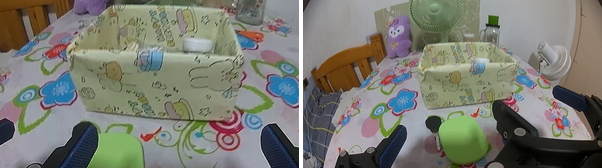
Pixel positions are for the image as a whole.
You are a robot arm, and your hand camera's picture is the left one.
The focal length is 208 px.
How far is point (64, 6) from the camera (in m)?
0.635
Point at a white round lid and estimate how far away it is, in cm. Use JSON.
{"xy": [197, 45], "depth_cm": 30.1}
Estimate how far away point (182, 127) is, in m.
0.252
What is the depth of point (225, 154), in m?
0.218
